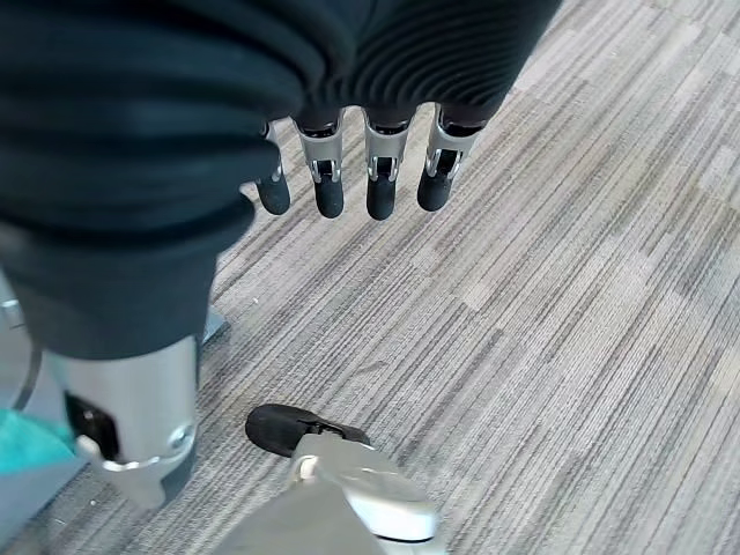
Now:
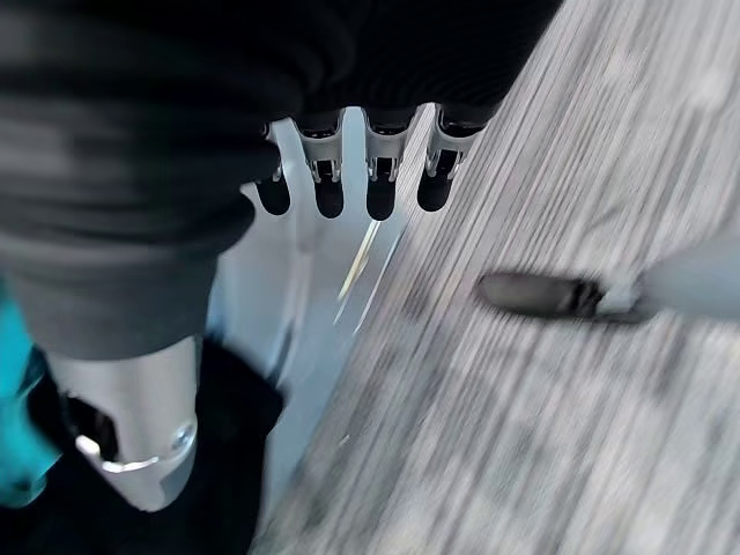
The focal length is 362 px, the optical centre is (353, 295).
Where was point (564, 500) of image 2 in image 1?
out of view
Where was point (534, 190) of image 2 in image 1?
[330, 328]
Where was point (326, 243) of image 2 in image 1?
hidden
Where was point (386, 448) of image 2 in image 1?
[124, 520]
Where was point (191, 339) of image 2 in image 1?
on the gripper
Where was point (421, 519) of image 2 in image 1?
out of view
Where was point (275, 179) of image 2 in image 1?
on the gripper
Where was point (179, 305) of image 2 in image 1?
on the gripper
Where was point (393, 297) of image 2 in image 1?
hidden
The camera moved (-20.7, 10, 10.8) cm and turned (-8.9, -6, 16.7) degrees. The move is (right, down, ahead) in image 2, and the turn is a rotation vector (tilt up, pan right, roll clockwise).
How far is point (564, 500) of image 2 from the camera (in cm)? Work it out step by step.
In image 1: out of view, so can't triangulate
Estimated depth ≈ 40.5 cm
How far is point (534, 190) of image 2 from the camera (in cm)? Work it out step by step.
In image 1: (330, 328)
Lens distortion: small
Without the rotation = (330, 328) rotated by (8.9, 6, -16.7) degrees = (370, 272)
Disparity in x = 370 - 534 = -164 px
Pixels from centre = 370 - 353 = 17 px
Depth = (focal length × move right - pixels from centre × move ahead) / disparity = (362 × (-20.7) - 17 × 10.8) / (-164) = (-7493.4 - 183.6) / (-164) = -7677 / (-164) = 46.8 cm
